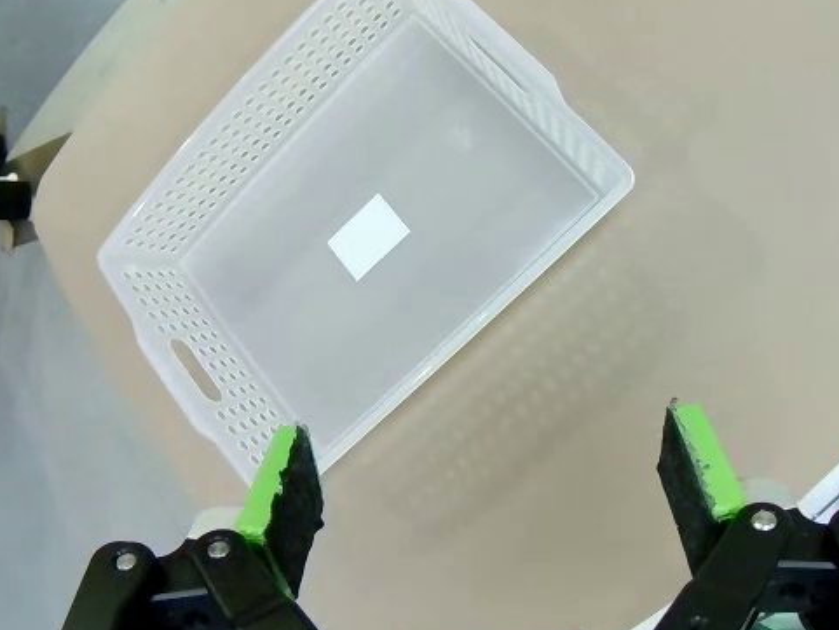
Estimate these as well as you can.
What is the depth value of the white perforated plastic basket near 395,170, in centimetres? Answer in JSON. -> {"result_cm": 42}
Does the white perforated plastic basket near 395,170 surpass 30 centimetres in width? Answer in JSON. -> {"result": false}
